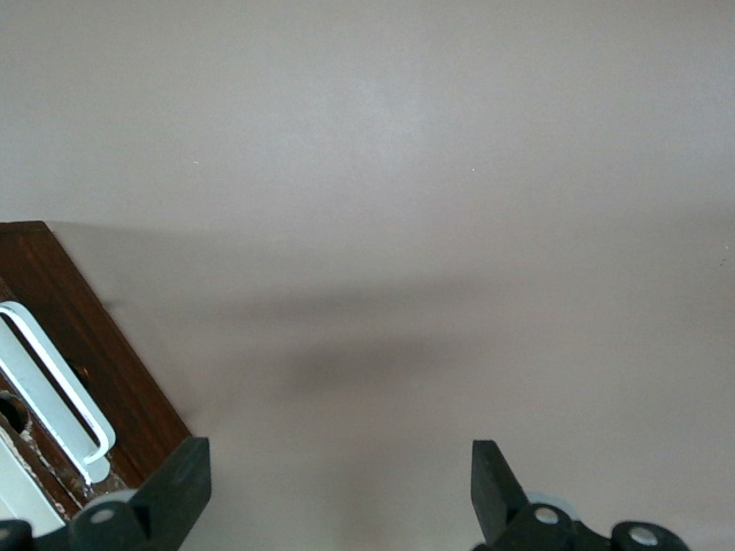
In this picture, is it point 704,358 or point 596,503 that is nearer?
point 704,358

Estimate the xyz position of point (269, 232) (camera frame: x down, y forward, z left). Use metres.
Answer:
(-0.061, 0.549, 0.125)

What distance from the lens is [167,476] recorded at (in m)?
0.126

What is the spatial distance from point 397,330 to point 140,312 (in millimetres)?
330

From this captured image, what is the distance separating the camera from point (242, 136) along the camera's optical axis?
52.4 cm

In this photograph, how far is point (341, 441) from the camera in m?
0.614

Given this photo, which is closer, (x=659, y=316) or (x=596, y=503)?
(x=659, y=316)

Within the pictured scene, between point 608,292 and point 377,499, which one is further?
point 377,499

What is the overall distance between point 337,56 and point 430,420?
476mm

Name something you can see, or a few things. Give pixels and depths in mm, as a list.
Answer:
- white handle [53,385]: 416 mm

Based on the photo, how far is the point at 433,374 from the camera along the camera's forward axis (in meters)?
0.596

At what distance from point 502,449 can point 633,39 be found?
541 mm

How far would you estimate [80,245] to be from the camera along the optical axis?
54.5cm

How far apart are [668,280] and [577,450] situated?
26.4 centimetres

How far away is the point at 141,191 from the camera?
534 mm

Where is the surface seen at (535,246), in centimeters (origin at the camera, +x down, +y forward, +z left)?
(-4.5, 56.3, -20.9)

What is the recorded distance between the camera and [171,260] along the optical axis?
1.813ft

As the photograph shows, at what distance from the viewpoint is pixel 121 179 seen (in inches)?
20.86
